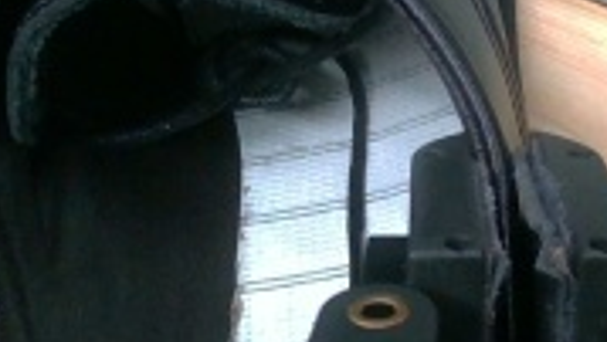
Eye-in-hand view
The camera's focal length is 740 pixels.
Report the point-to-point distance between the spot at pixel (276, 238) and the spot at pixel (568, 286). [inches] 4.7 inches.
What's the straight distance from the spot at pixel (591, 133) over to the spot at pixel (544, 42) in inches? 1.2 inches.
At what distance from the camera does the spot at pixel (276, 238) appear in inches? 7.5 inches.
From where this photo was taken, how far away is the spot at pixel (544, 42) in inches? 7.7 inches.
